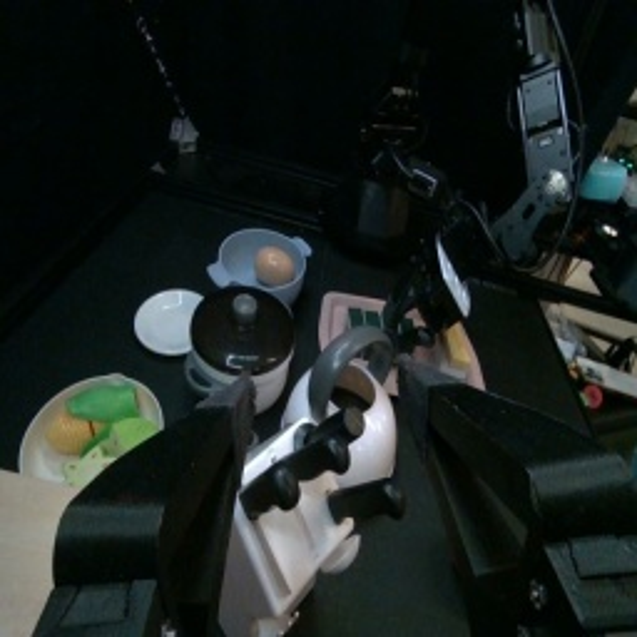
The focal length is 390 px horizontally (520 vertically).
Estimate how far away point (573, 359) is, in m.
0.796
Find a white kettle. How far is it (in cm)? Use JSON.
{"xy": [339, 364], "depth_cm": 30.8}
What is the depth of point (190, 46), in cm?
69.3
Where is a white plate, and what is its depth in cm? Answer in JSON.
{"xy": [162, 324], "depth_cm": 45.0}
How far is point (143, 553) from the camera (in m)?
0.069
